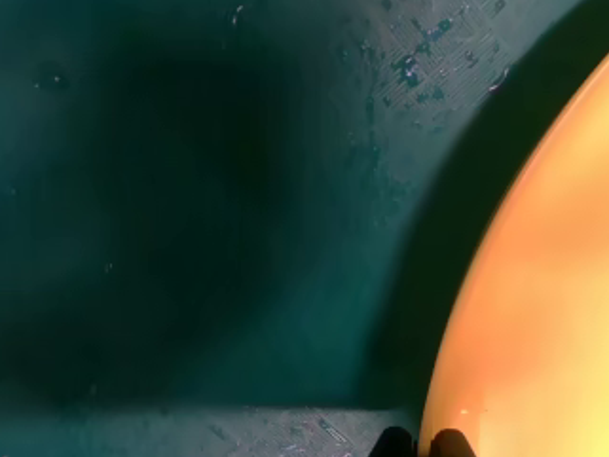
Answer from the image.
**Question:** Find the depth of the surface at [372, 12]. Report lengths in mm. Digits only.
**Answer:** 90

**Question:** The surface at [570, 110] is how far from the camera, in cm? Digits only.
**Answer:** 9.0

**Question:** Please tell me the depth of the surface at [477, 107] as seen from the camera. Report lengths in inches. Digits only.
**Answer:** 3.7

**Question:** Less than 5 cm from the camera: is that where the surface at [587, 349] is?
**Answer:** nope

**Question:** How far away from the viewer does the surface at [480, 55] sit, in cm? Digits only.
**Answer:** 9.2

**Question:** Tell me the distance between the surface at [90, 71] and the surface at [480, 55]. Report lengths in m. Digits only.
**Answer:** 0.056

